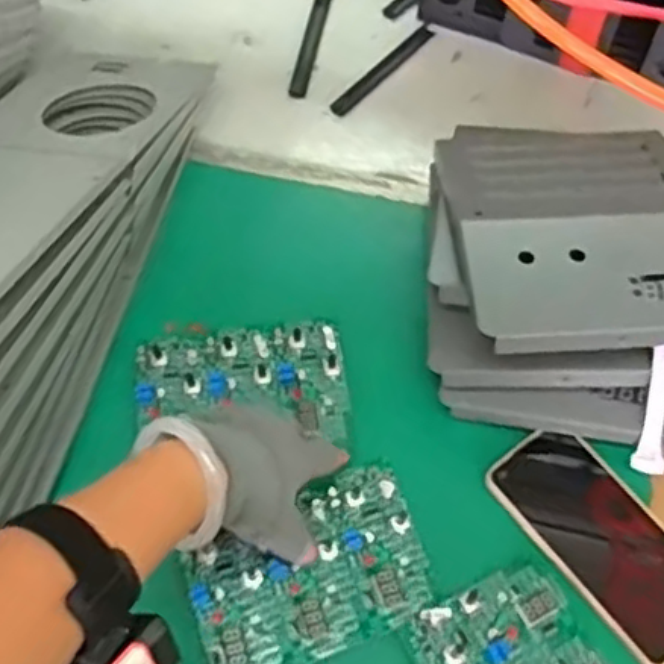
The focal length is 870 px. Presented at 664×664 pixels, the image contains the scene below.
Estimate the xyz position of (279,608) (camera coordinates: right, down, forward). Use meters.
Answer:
(-0.032, 0.171, 0.553)

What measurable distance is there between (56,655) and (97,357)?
0.903 feet

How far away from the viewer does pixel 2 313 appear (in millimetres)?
509

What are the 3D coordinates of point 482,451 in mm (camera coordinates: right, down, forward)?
(106, 83, 611)

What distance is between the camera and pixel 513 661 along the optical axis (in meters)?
0.534

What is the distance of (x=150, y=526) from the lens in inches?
16.96

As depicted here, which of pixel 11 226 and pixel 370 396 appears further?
pixel 370 396

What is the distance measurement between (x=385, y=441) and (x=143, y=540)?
0.240 metres

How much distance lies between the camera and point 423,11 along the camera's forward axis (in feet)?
2.749

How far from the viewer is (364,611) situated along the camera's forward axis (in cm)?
55.4

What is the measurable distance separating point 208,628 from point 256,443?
0.130 meters

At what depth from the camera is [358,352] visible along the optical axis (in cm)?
67.0

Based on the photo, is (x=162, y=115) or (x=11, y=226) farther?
(x=162, y=115)

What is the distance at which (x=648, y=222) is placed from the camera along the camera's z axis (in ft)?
1.892

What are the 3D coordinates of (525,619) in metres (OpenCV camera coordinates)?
(0.121, 0.179, 0.551)

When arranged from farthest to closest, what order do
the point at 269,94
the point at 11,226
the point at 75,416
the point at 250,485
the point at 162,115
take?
1. the point at 269,94
2. the point at 162,115
3. the point at 75,416
4. the point at 11,226
5. the point at 250,485

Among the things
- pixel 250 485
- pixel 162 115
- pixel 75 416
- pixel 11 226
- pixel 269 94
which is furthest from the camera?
pixel 269 94

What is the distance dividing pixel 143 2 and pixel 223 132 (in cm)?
21.0

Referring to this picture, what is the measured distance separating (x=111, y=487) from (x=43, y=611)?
73 mm

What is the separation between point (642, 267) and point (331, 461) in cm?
23.8

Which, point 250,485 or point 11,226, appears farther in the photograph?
point 11,226

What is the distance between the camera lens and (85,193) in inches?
22.60

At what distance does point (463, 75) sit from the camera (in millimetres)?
807
